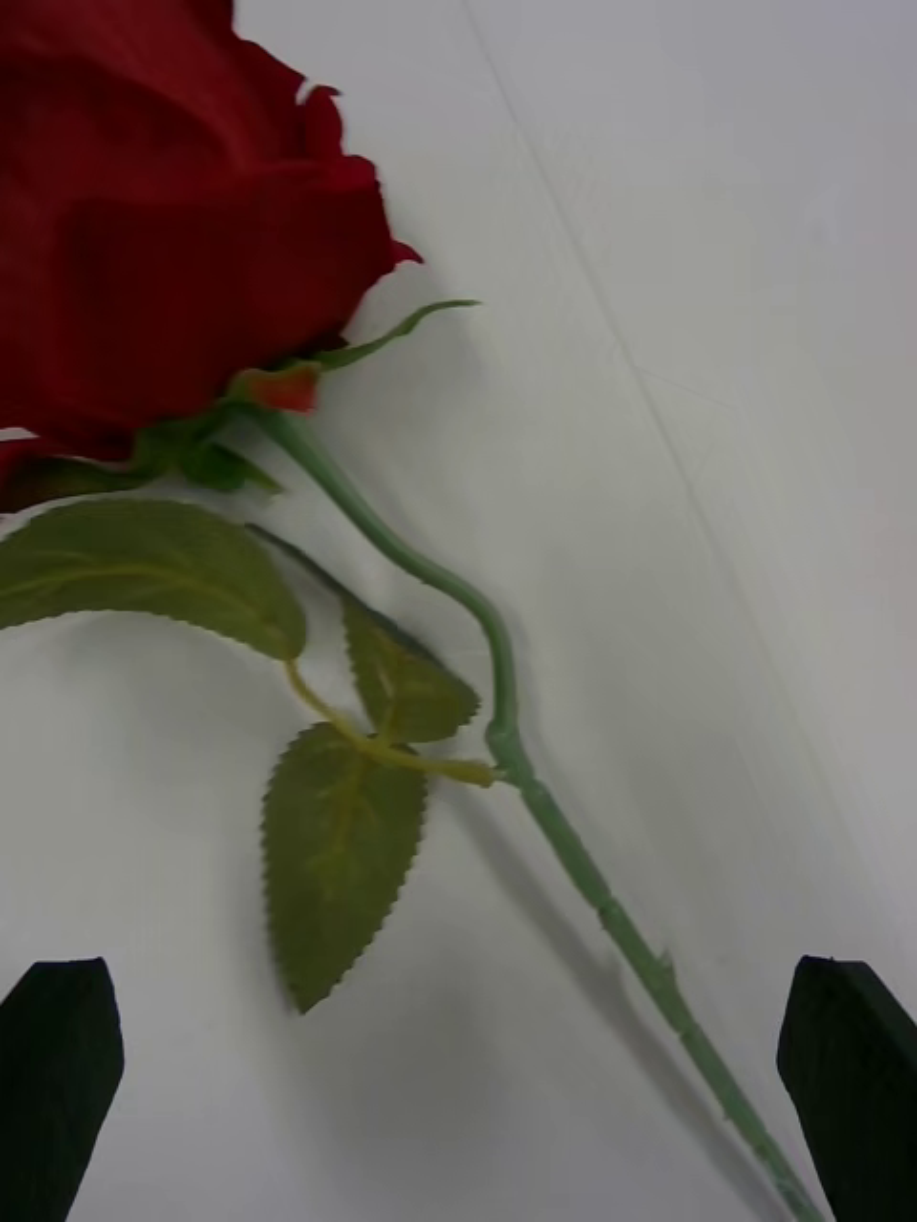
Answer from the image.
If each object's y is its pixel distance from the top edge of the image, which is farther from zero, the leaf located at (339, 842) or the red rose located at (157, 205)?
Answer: The leaf.
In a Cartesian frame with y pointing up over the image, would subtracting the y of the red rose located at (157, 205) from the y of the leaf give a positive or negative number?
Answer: Negative.
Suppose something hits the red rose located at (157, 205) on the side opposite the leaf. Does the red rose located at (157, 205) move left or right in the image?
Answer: Right.
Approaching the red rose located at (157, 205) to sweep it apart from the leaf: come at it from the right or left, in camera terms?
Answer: Right.
